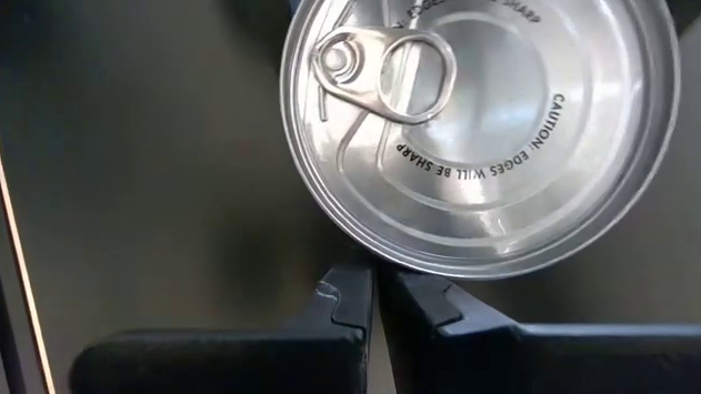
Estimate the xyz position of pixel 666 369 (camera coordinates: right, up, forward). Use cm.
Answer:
(3.1, -1.7, 3.6)

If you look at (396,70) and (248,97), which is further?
(248,97)

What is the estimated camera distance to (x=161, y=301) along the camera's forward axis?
12.0 cm

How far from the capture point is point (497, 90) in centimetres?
9.2

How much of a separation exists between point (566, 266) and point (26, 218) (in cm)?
18.1

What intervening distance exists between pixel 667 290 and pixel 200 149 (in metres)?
0.159

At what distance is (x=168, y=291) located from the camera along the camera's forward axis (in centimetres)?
12.0

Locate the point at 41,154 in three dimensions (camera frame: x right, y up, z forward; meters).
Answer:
(-0.107, 0.015, 0.123)

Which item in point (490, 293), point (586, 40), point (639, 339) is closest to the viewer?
point (639, 339)

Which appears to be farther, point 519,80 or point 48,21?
point 48,21

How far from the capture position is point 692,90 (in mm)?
115

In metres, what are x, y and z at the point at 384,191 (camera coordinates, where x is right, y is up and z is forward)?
(0.009, 0.001, 0.092)

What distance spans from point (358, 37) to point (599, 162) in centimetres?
6.7

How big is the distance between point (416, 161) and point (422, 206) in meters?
0.012

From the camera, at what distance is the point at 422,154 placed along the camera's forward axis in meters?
0.092

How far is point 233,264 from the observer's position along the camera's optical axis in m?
0.120

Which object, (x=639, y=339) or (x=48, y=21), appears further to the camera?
(x=48, y=21)

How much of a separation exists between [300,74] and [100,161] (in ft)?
0.270

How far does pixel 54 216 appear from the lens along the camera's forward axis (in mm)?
122

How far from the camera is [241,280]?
0.119 metres

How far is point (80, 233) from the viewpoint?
12.2cm

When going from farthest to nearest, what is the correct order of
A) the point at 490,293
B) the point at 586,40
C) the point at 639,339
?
the point at 490,293
the point at 586,40
the point at 639,339

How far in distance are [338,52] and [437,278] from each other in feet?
0.193
